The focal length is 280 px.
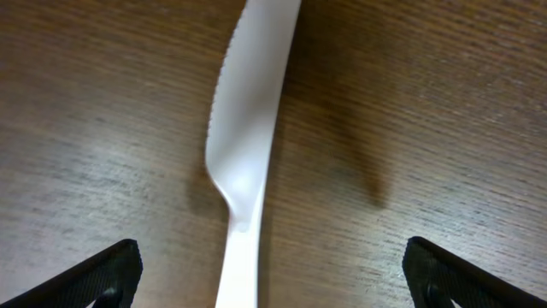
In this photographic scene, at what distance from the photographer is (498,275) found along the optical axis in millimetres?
116

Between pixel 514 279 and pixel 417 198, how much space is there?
0.061 metres

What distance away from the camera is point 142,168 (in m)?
0.107

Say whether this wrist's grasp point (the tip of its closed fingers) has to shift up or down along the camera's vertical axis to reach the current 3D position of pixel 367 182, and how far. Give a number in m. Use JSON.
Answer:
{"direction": "up", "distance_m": 0.023}

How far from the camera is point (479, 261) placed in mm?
114

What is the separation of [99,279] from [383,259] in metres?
0.103

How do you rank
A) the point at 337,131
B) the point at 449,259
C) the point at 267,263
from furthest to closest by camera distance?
the point at 267,263 → the point at 337,131 → the point at 449,259

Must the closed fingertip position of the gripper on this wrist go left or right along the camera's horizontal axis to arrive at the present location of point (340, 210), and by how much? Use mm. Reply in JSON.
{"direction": "right", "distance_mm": 27}

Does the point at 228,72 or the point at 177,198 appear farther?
the point at 177,198

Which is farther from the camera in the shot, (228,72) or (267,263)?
(267,263)

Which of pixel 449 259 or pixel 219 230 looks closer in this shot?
pixel 449 259

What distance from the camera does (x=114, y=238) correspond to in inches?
4.78

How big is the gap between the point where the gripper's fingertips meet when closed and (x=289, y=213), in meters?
0.020

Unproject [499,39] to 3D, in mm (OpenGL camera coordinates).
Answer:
(67, 34, -82)

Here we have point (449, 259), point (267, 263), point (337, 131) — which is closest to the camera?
point (449, 259)

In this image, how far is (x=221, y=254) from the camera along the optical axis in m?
0.121

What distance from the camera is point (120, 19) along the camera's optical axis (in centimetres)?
8.6

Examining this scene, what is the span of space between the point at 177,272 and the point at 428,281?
102 millimetres

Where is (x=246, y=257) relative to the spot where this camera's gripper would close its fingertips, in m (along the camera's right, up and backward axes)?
(-0.011, -0.010, -0.023)

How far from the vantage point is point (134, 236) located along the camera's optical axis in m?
0.120

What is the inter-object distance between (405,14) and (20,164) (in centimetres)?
15.0

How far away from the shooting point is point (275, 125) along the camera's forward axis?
0.318 ft

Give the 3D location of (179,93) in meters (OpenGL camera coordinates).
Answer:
(-0.032, 0.021, -0.095)

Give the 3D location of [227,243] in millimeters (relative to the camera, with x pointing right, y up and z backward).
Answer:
(-20, -37, -116)

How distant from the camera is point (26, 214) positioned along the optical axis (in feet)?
0.392

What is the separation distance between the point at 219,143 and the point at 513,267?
13.0 cm

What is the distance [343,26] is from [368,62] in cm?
1.3
